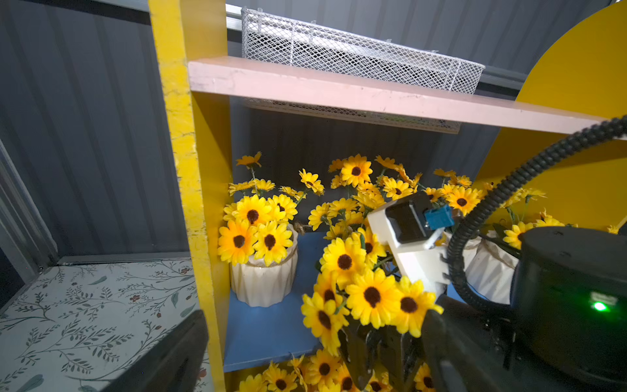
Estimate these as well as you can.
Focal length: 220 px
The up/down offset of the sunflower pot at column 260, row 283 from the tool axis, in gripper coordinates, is 12.1 centimetres down.
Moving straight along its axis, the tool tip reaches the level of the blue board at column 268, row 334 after 10.3 centimetres.
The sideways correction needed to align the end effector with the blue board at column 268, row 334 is 5.4 centimetres to the left.
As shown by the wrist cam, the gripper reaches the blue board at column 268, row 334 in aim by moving down.
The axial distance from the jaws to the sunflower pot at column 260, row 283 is 13.0 centimetres.
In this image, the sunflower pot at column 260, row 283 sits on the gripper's left.
